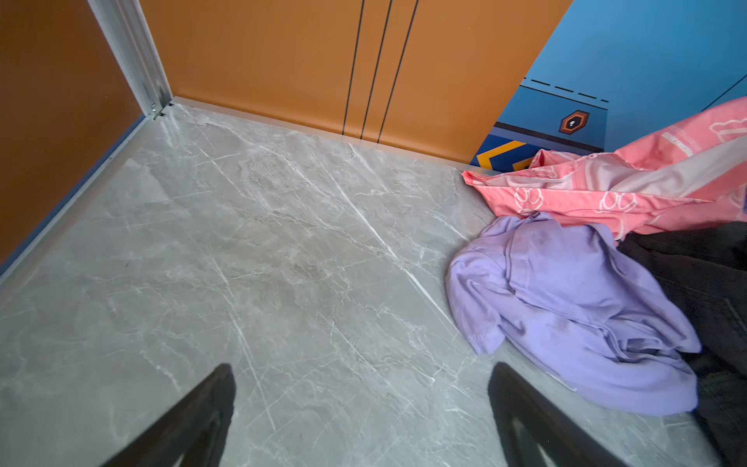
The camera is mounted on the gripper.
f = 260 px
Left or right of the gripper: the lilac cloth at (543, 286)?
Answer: Right
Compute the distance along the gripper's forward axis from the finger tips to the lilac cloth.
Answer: 213 millimetres
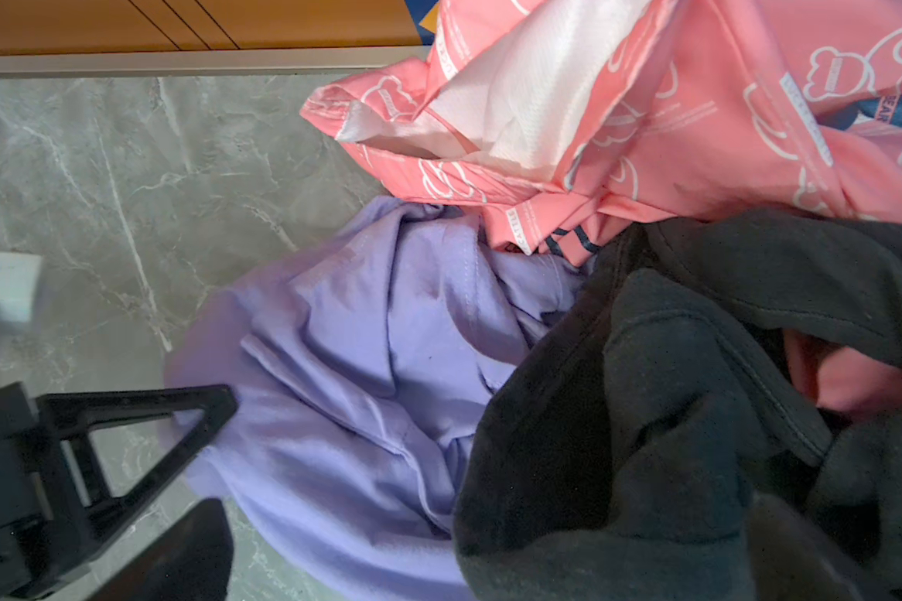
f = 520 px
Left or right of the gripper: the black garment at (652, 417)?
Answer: Right
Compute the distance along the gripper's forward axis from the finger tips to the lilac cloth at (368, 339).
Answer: 186 millimetres
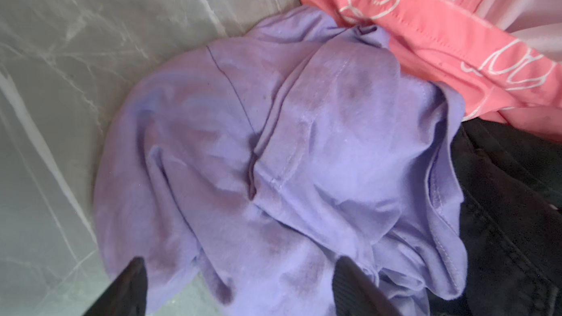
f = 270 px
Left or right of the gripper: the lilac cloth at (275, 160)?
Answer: Right
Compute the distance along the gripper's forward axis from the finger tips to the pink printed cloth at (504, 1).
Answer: 132 millimetres
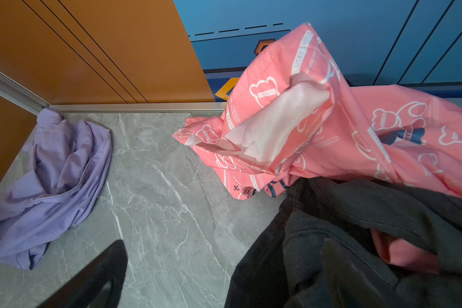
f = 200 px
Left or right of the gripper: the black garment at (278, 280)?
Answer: Right
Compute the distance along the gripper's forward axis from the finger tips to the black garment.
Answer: 42 millimetres
